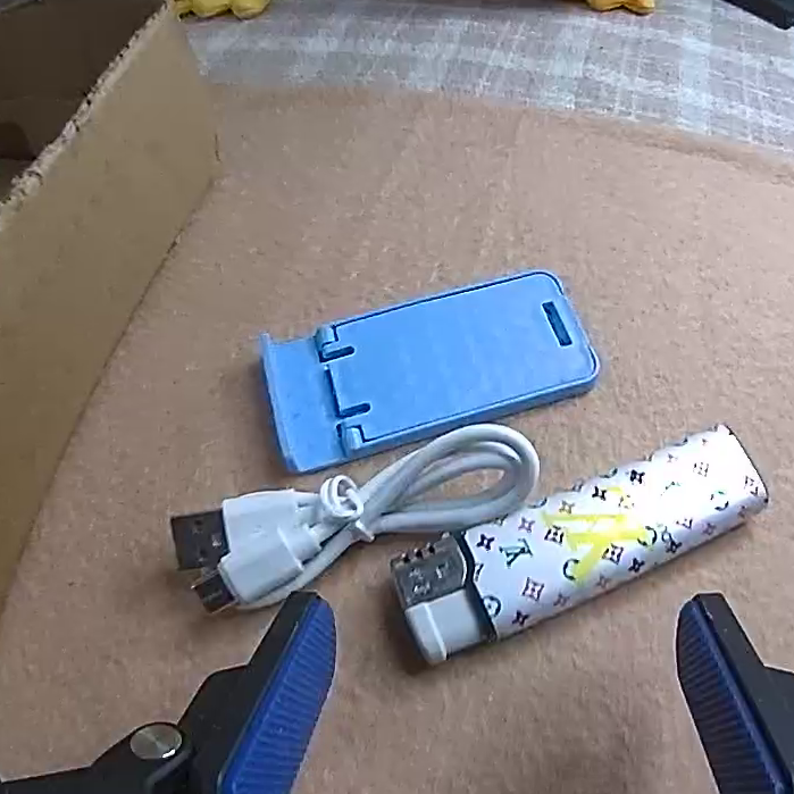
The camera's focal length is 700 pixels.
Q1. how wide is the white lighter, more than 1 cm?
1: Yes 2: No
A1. 1

